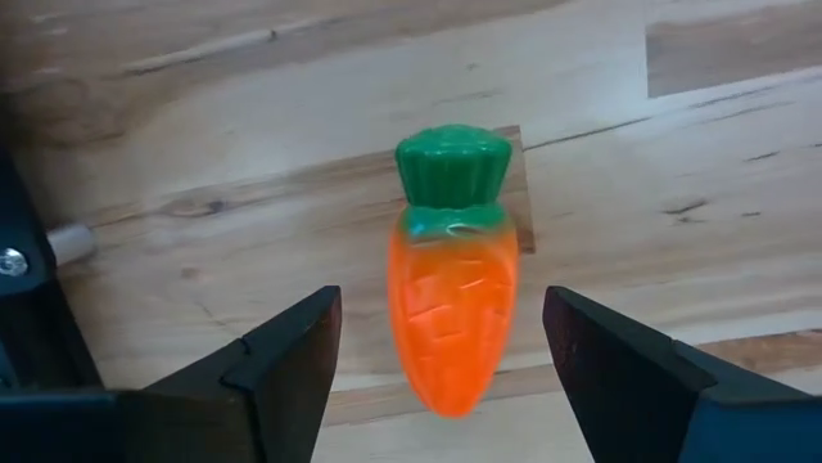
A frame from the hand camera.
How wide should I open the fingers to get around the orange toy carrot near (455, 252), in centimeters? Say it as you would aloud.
four centimetres
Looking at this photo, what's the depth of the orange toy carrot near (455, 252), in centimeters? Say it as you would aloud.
twelve centimetres
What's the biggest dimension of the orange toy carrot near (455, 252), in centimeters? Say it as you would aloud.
ten centimetres
